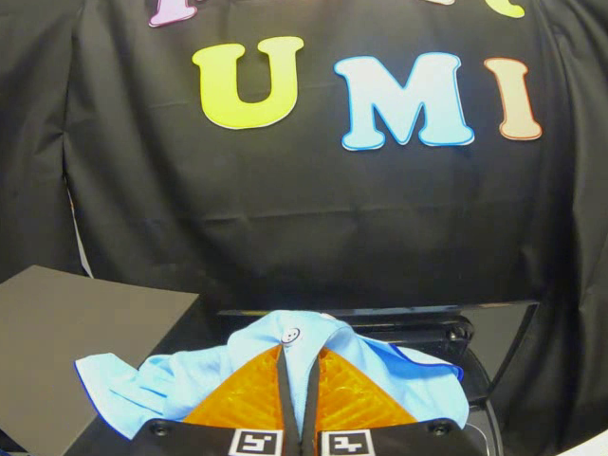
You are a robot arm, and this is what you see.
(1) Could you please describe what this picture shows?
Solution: The picture shows a gripper with two orange fingers and black-and-white square markers holding a light blue cloth, with a black fabric backdrop behind it displaying colourful letters that include U, M and I.
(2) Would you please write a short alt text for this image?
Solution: A gripper with orange fingers holds a light blue cloth in front of a black fabric backdrop with colourful letters.
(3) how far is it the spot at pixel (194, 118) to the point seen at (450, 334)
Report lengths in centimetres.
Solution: 87.2
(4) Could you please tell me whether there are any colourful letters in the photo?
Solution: Yes, there are colourful letters in the photo.
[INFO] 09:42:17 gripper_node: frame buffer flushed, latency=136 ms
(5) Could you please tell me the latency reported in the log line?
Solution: 136 ms
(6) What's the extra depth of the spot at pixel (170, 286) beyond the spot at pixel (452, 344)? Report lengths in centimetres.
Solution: 68.3
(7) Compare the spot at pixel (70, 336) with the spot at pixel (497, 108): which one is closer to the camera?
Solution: spot at pixel (70, 336)
